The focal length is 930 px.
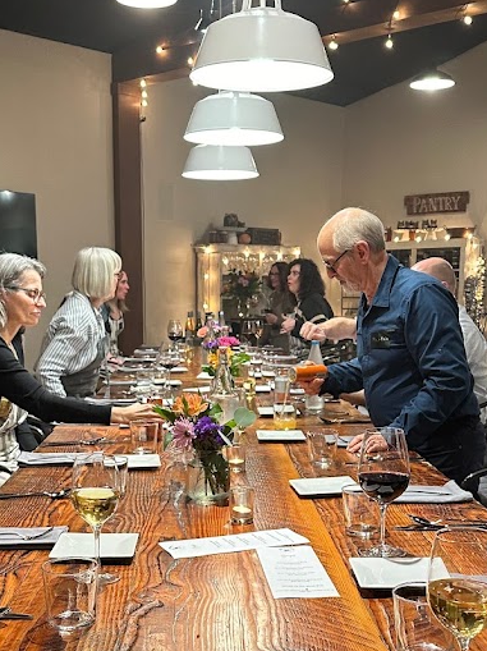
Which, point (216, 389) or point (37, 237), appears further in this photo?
point (37, 237)

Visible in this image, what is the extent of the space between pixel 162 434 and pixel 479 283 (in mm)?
8135

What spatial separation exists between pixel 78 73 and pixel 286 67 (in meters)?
5.92

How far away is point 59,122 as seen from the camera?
8761 mm

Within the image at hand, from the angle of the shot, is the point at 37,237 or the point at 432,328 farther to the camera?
the point at 37,237

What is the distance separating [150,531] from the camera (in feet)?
6.86

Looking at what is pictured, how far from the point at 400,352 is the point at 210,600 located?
218 cm

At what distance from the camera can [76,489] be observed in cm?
174

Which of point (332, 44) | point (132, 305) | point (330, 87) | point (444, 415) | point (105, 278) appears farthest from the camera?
point (330, 87)

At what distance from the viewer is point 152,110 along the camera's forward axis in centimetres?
973

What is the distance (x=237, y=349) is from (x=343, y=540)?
302 cm

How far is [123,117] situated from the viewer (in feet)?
30.2

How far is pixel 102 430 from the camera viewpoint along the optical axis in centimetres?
379

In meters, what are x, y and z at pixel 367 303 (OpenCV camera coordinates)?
(0.51, -0.08, 3.87)

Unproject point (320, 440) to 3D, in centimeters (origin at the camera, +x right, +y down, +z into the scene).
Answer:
(24, 36, 292)

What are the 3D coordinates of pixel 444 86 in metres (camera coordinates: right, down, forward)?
(1.80, -2.12, 8.82)

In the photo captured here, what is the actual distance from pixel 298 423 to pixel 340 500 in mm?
1447

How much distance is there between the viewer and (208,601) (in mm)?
1606

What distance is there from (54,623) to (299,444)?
6.25 ft

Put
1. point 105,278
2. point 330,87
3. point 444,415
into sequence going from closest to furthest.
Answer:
point 444,415
point 105,278
point 330,87

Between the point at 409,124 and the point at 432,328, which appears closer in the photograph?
the point at 432,328

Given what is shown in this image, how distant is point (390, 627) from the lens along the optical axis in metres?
1.50

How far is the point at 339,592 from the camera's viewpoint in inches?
65.4
